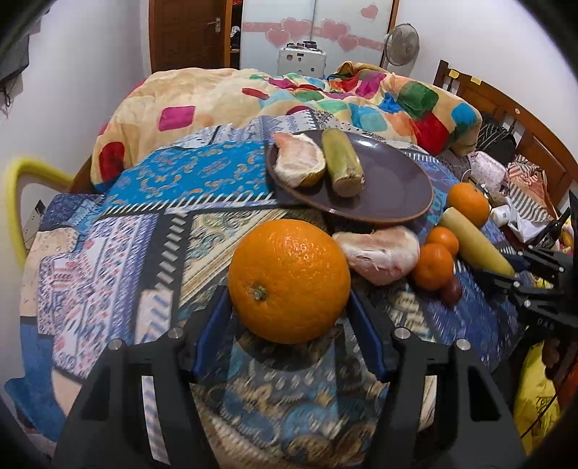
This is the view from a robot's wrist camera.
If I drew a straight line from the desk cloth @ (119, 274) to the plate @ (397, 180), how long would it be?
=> 12.1 in
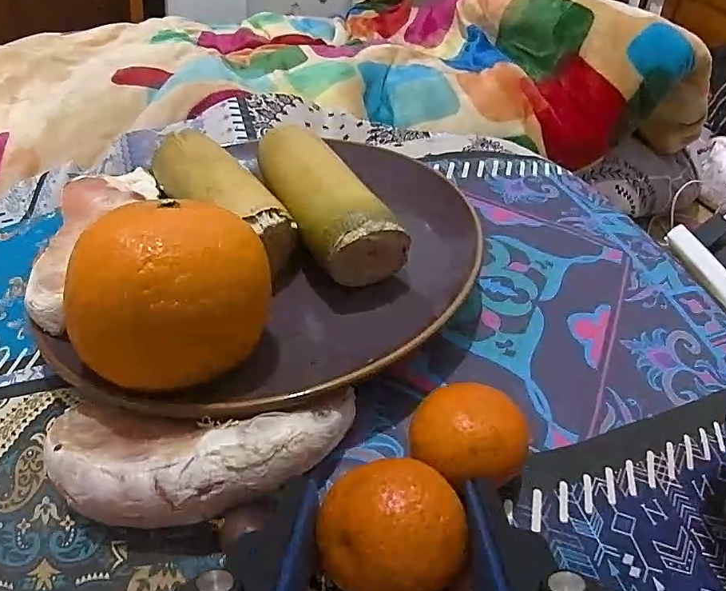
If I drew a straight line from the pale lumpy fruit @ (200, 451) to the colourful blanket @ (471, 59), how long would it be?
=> 28.4 in
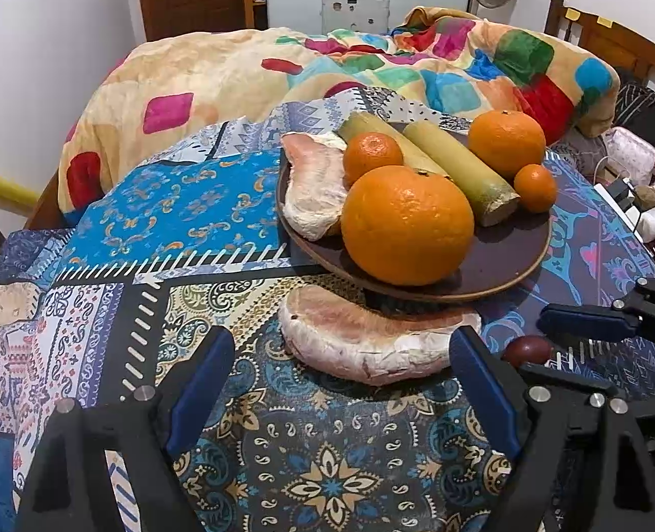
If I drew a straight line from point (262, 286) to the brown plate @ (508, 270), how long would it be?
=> 5.5 in
